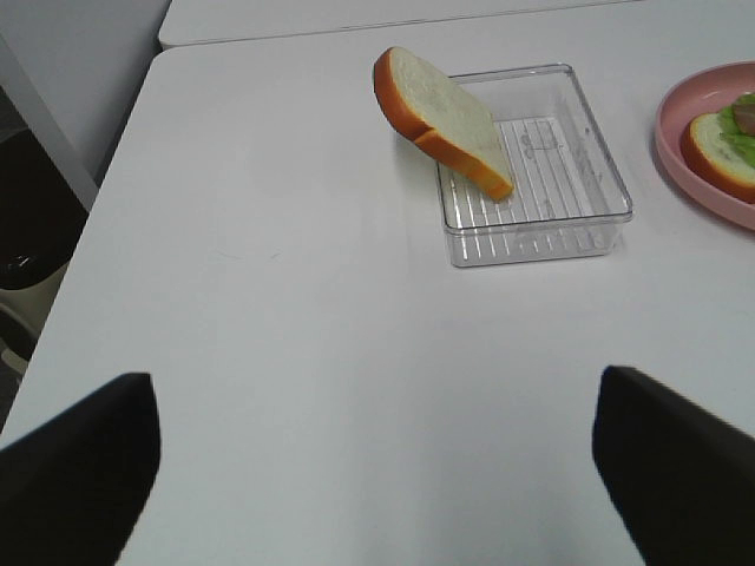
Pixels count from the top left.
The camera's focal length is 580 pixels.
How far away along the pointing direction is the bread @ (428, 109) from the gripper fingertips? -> 35.0 centimetres
